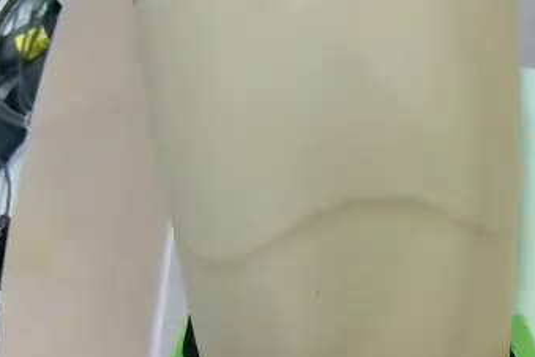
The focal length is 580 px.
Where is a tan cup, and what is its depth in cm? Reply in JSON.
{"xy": [332, 75], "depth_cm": 7.5}
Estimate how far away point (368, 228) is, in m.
0.08
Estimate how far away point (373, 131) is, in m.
0.08
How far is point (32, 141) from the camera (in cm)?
34.9
